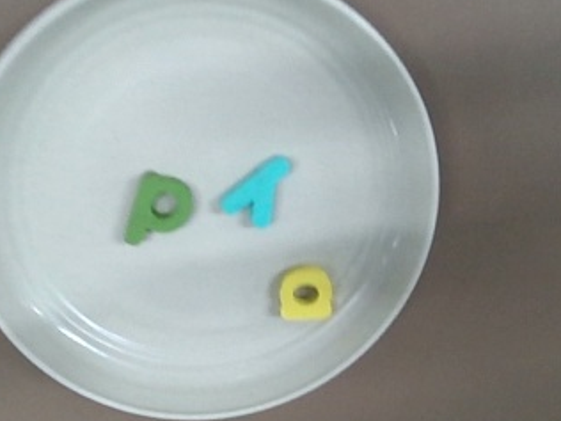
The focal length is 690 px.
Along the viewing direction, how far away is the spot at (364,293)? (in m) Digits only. 0.318
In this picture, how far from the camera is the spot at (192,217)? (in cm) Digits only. 30.3
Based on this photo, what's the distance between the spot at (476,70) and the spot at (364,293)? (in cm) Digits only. 11.1
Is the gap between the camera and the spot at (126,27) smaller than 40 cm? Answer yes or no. yes
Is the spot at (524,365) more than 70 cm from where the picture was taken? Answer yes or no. no
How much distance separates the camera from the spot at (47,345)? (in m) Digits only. 0.297
